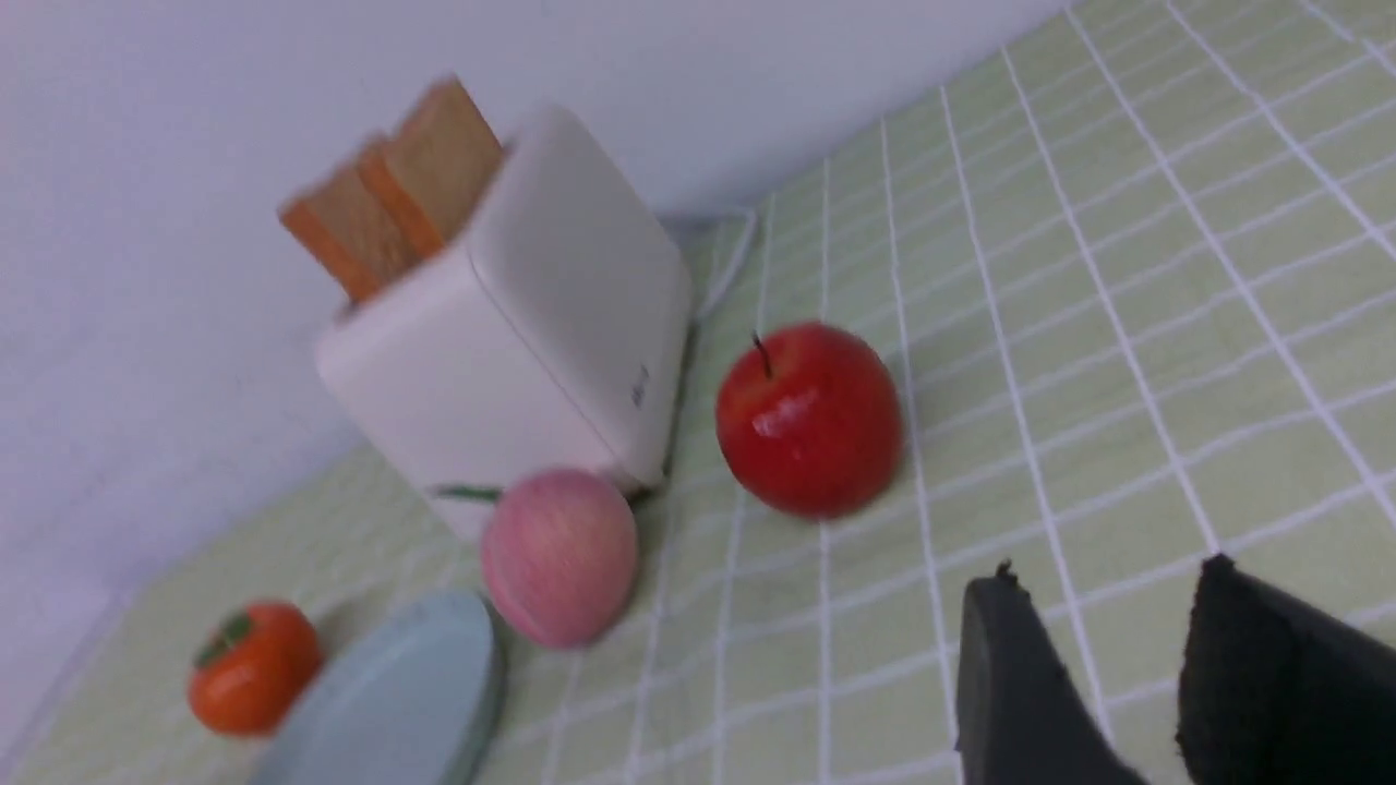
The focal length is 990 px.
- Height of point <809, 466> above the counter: 4.1 cm
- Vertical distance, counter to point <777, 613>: 0.0 cm
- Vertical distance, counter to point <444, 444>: 9.8 cm
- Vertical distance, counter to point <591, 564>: 3.8 cm
